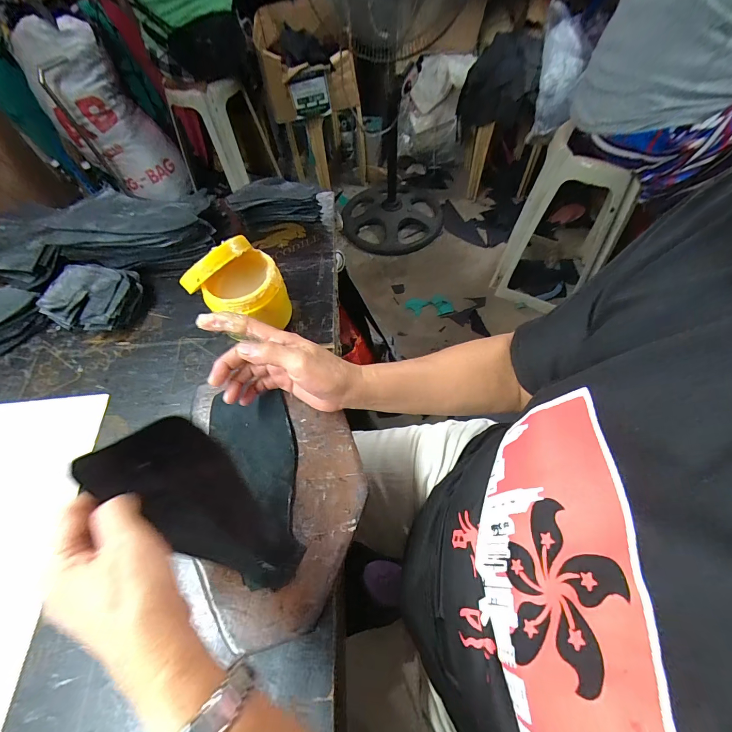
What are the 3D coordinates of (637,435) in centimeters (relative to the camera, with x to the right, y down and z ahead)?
(13.9, 3.6, 17.9)

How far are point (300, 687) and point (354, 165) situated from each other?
80.70 inches

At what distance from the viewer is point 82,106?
1442 millimetres

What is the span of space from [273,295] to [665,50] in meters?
0.854

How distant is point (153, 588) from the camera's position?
201 millimetres

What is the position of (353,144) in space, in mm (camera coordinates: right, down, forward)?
(-65, -1194, 1878)

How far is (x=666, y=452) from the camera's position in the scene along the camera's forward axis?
16.6cm

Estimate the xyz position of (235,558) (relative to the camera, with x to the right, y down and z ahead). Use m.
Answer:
(-0.111, 0.163, 0.296)

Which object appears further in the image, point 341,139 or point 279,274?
point 341,139

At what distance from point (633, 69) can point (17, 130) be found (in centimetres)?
222.1

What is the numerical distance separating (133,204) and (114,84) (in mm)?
1694

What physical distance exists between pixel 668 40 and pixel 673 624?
943mm

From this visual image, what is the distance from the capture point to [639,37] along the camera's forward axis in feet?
2.132

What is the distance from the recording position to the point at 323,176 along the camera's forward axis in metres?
1.788

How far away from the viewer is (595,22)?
1.109 meters

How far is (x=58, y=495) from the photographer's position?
1.374 feet

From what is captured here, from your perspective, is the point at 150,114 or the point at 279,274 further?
the point at 150,114

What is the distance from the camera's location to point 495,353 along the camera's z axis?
14.96 inches

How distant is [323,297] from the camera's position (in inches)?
19.82

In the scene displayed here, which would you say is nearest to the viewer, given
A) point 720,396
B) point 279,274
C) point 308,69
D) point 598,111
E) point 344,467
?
point 720,396

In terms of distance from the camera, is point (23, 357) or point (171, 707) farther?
point (23, 357)

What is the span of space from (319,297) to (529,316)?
42.16 inches

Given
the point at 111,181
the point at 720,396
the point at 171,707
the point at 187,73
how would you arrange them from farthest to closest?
the point at 111,181 → the point at 187,73 → the point at 171,707 → the point at 720,396
